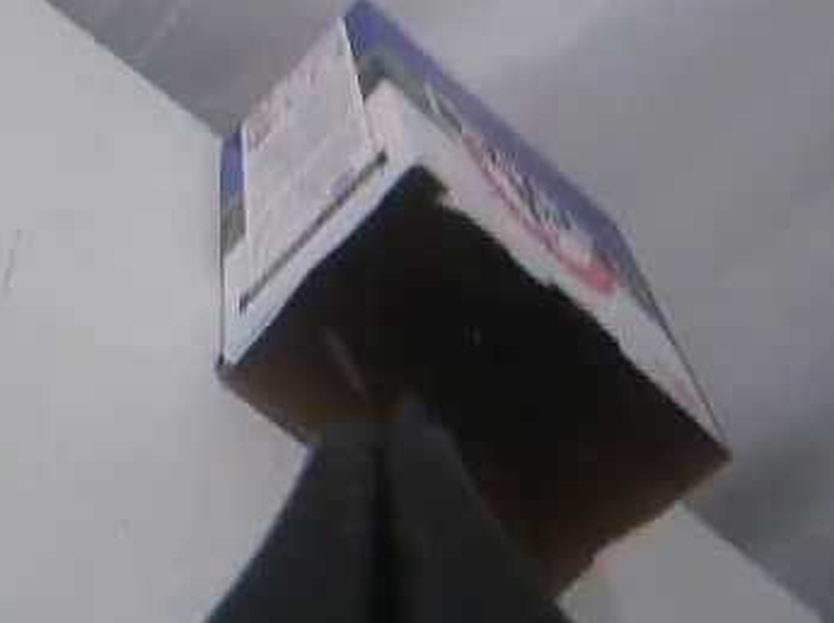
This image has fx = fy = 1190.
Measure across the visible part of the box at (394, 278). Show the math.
True span ≈ 33.5 cm
Opposite edges: (233, 134), (658, 514)
Span in pixels = √((658 − 233)² + (514 − 134)²) = 570 px
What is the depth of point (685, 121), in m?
0.836
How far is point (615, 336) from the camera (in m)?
0.564
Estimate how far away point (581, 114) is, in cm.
82.9
